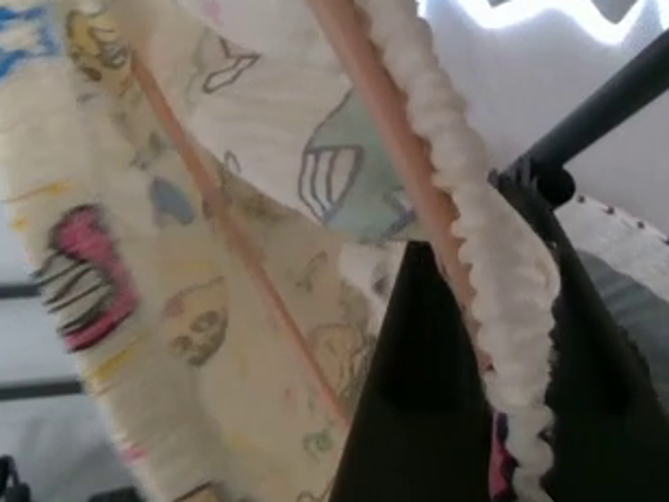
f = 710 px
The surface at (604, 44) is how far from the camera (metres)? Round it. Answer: 1.23 metres
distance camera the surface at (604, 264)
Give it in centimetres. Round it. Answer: 85 centimetres
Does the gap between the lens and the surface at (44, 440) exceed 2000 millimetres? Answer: no
